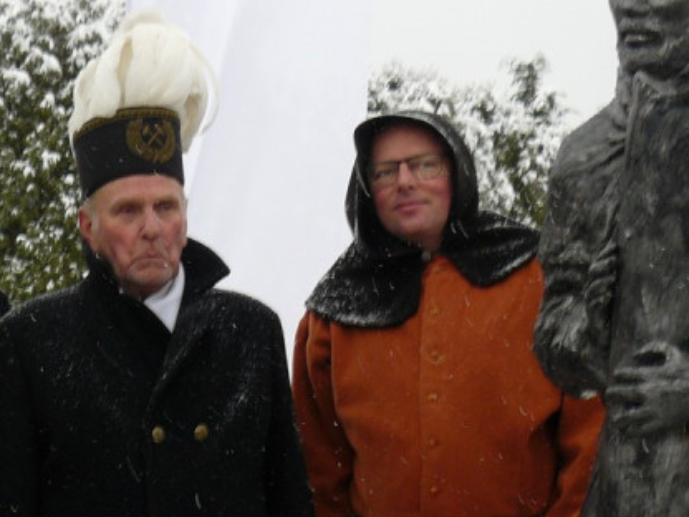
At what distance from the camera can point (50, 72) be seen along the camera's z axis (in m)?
10.7

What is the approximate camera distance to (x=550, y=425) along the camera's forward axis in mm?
3819

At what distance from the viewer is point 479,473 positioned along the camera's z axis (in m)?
3.71

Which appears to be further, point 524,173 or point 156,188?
point 524,173

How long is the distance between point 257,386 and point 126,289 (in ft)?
1.15

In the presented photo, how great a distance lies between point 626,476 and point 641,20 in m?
0.67

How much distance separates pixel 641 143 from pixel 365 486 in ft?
5.03

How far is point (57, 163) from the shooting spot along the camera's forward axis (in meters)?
10.3

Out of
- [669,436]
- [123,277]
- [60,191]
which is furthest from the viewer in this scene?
[60,191]

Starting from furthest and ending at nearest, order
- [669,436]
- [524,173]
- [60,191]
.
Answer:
[524,173] > [60,191] > [669,436]

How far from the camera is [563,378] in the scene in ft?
8.86

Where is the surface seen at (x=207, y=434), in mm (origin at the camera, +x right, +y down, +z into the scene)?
(-284, 368, 3448)

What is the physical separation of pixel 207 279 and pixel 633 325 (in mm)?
1299

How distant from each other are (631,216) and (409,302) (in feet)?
4.54

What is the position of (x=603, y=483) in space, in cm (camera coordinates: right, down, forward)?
(39, 34, 257)

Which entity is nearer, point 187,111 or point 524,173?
point 187,111

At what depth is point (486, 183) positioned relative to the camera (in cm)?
1279

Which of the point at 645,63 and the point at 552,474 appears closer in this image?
the point at 645,63

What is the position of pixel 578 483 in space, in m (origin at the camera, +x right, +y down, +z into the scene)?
(0.50, 0.48, 3.60)

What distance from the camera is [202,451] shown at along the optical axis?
11.3 ft

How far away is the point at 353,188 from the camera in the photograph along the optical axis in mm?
4031

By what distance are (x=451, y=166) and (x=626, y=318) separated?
4.62ft

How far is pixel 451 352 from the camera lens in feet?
12.4
